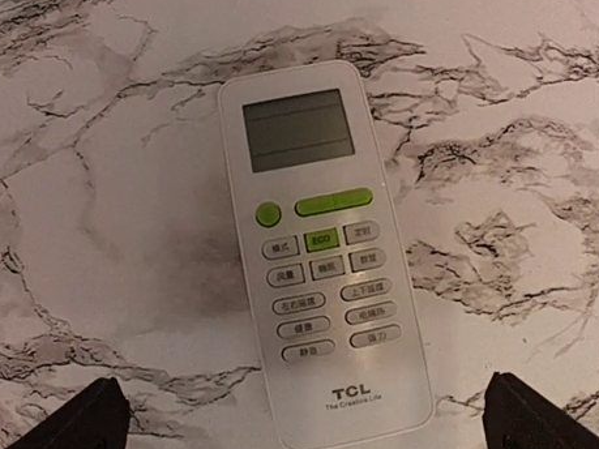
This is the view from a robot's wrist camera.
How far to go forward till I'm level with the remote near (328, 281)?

5.5 centimeters

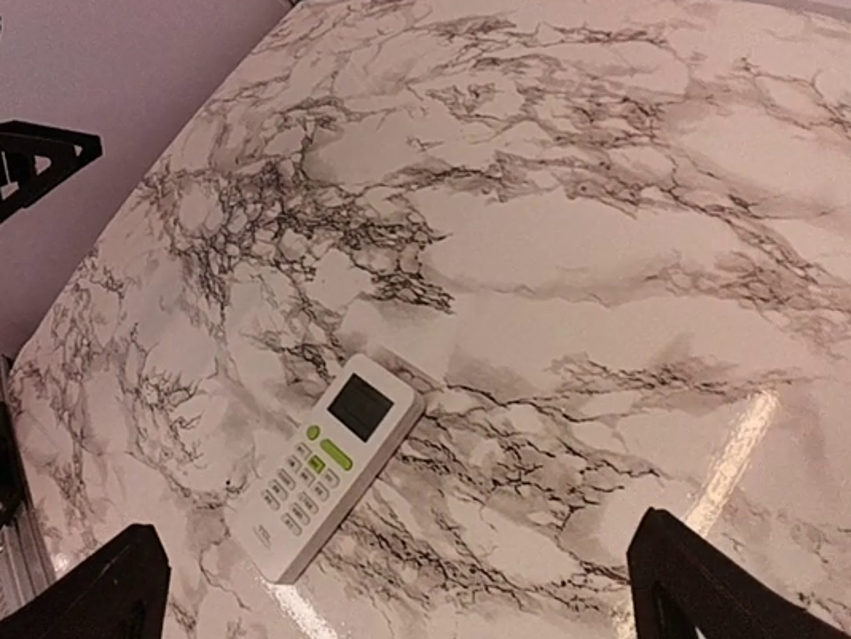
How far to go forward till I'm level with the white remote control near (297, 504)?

13.9 centimeters

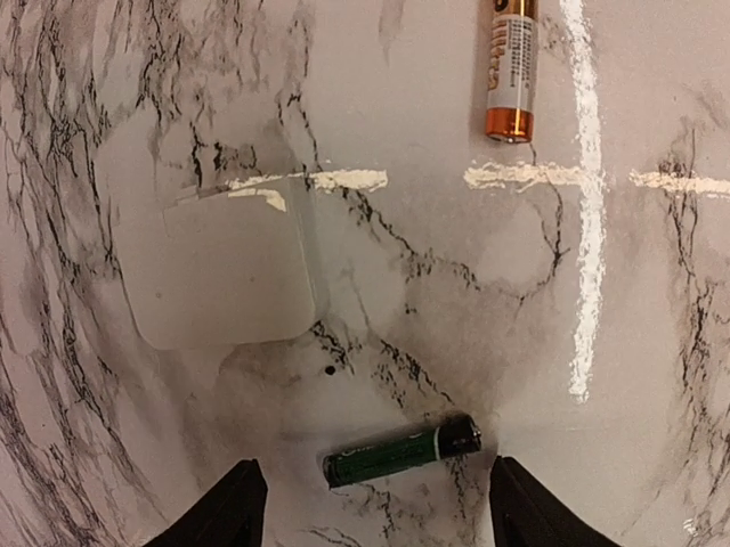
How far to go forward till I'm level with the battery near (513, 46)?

1.6 centimeters

